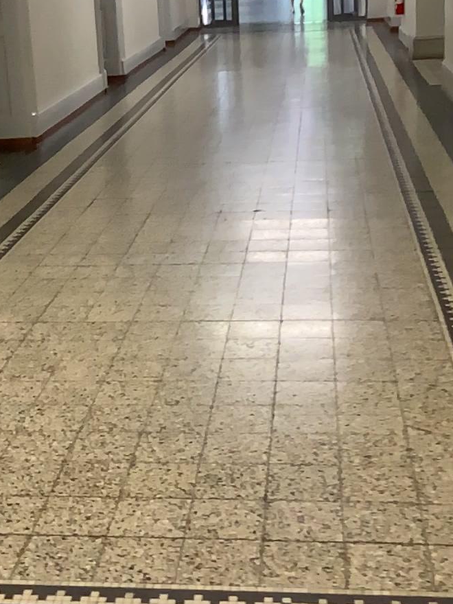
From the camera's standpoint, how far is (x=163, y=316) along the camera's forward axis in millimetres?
4456

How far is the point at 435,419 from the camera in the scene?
3.47 meters

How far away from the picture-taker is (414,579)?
2.67m

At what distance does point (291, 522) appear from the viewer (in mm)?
2923

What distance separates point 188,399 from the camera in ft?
12.1

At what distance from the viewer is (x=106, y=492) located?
10.2ft

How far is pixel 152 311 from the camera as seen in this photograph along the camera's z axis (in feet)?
14.8

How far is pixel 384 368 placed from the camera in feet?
12.7
